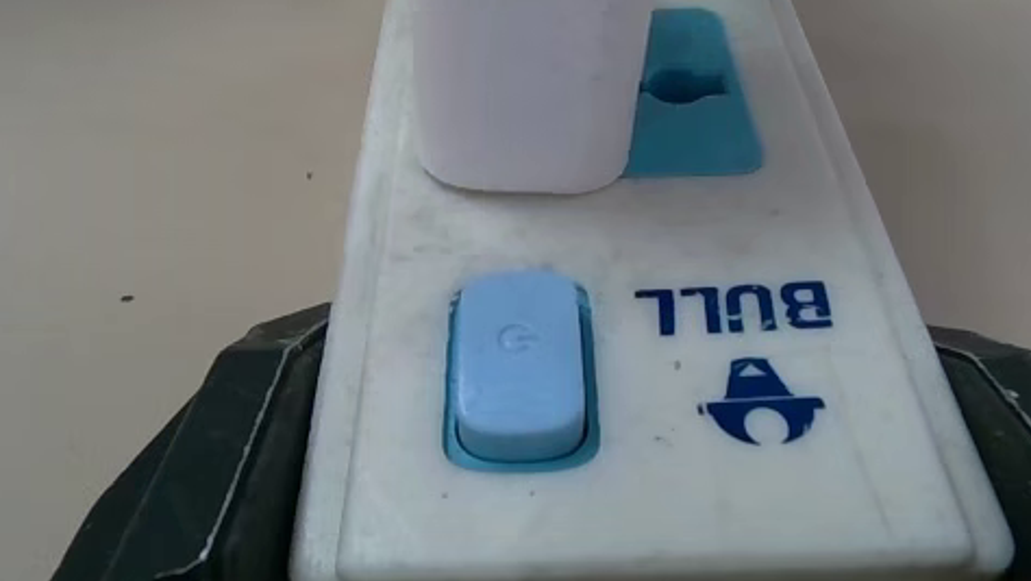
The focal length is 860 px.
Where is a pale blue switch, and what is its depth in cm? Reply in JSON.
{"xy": [516, 325], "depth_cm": 7.3}
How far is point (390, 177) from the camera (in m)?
0.088
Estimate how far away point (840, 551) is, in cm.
6.3
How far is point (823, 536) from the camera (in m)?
0.064
